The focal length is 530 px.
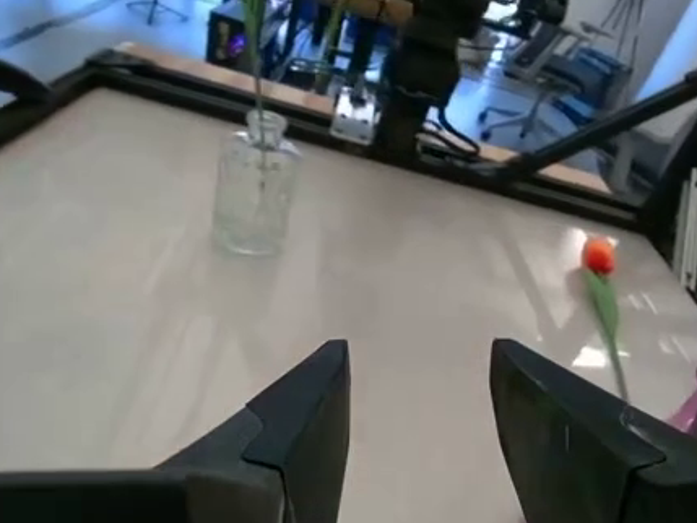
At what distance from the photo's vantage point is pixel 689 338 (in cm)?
52.4

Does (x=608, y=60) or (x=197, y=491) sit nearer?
(x=197, y=491)

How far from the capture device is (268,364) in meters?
0.357

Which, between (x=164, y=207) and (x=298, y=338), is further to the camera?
(x=164, y=207)

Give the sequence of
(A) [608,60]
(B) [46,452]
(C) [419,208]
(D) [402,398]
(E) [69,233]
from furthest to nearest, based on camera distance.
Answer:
1. (A) [608,60]
2. (C) [419,208]
3. (E) [69,233]
4. (D) [402,398]
5. (B) [46,452]

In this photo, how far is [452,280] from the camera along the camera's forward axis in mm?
498

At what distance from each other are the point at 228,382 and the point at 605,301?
0.383 m

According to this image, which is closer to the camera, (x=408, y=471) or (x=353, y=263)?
(x=408, y=471)

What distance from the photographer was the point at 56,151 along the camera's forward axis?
0.494 metres

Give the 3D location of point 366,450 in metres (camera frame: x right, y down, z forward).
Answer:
(0.011, 0.117, 0.320)

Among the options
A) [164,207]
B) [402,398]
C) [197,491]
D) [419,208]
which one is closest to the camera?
[197,491]

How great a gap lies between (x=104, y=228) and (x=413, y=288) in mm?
260

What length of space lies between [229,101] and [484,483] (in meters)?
0.541

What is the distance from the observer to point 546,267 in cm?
56.8

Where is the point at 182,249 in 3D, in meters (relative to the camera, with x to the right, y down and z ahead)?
(-0.133, -0.010, 0.430)

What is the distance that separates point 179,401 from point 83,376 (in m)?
0.057

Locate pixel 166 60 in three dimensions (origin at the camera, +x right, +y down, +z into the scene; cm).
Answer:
(-24.8, -27.4, 73.4)

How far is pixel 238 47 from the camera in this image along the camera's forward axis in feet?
7.995

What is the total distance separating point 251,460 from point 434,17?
0.588 metres

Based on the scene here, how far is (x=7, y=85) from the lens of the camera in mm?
516

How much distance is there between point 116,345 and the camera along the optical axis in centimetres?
33.7

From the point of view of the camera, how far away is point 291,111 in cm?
69.2

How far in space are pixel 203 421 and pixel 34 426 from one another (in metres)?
0.086
